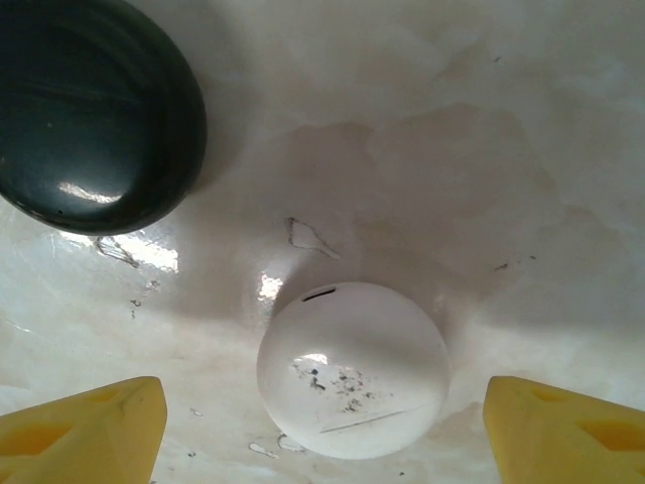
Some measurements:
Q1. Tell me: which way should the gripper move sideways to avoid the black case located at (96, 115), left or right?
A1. right

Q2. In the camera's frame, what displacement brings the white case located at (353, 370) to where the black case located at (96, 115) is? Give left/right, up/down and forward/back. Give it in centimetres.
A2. 4.9 cm to the left, 5.3 cm up and 1.9 cm back

